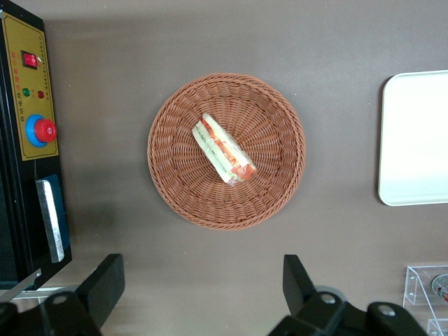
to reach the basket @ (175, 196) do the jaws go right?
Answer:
No.
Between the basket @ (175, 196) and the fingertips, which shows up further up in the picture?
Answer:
The basket @ (175, 196).
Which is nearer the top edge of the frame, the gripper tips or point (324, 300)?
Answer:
The gripper tips.
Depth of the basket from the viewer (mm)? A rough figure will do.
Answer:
Approximately 547 mm.
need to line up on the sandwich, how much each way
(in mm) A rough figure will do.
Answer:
Right by 9 mm / up by 39 mm.
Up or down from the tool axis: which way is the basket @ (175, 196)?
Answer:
Down.
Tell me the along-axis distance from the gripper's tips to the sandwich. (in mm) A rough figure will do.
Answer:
Approximately 305 mm.
